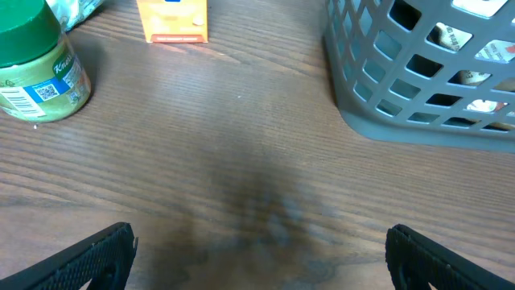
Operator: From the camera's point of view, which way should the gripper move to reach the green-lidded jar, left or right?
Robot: Left
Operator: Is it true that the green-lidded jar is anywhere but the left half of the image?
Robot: No
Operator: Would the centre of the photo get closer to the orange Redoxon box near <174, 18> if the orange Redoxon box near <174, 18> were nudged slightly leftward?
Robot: No
